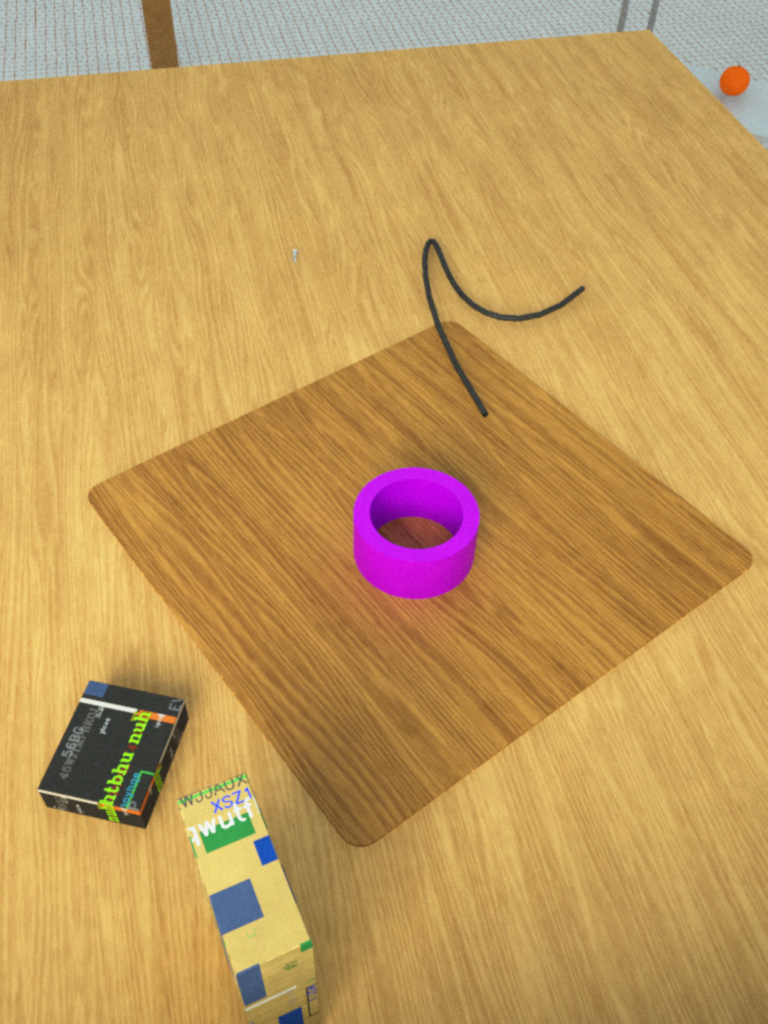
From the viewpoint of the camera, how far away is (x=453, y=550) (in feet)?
2.50

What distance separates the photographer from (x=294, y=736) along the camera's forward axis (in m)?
0.71

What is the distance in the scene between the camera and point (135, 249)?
1112 mm

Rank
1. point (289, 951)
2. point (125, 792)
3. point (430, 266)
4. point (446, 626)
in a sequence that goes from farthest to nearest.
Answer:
point (430, 266), point (446, 626), point (125, 792), point (289, 951)

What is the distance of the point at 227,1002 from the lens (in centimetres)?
59.0

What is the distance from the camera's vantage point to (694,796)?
0.69 meters

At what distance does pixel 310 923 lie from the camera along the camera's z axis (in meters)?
0.62

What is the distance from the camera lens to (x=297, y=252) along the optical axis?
43.64 inches

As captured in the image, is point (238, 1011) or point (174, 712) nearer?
point (238, 1011)

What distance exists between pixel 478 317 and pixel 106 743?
599 mm

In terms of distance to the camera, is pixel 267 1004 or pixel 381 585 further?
pixel 381 585

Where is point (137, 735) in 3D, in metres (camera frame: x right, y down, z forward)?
(-0.171, 0.155, 0.675)

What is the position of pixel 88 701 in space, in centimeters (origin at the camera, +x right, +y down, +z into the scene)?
(-21.0, 13.4, 69.2)

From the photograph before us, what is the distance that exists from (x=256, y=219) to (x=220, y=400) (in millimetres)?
320

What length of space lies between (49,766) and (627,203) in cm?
93.7

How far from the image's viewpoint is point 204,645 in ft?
2.48

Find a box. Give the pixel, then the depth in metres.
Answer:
(115,754), 0.665 metres

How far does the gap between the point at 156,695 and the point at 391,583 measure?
0.20 m
